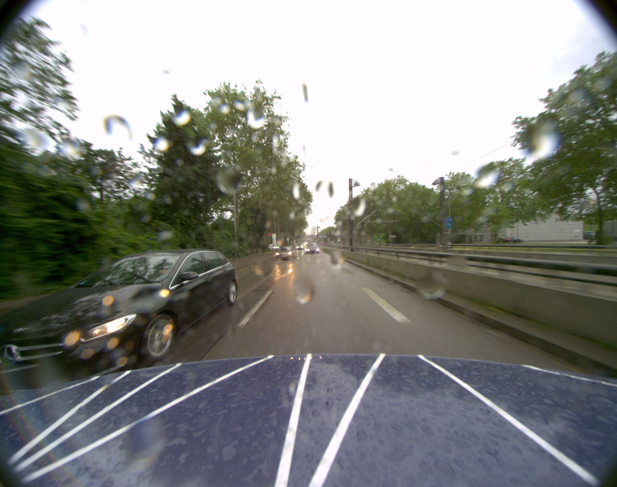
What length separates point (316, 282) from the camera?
30.1ft

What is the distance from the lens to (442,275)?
5.79 m

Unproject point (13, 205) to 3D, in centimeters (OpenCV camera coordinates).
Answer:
(-882, -119, 646)

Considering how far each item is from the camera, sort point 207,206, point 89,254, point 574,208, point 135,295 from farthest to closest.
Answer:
point 574,208, point 207,206, point 89,254, point 135,295

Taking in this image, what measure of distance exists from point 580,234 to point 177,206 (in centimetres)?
9372

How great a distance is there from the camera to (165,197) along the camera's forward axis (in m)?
13.8

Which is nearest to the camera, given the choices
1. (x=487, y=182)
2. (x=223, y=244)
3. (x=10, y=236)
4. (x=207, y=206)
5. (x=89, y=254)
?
(x=10, y=236)

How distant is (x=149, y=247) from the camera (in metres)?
11.8

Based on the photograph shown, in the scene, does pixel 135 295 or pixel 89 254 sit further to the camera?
pixel 89 254

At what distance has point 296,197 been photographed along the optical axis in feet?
124

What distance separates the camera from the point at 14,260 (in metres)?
6.23

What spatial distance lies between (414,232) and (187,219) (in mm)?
69173

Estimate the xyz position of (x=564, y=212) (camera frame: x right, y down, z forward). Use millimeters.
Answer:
(36173, -4774, 30716)

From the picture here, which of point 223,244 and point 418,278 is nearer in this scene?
point 418,278

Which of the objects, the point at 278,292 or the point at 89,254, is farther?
the point at 89,254

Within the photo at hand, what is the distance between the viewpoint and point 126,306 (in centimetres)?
290

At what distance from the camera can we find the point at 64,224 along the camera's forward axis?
7.60 metres

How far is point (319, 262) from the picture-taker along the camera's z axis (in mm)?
17946

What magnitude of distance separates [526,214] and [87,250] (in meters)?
56.7

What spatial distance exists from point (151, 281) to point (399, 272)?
7927 mm

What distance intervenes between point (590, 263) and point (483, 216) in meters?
43.3

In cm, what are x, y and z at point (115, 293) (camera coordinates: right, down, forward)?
(-302, 75, 337)

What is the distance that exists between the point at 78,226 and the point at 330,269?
10.9 meters
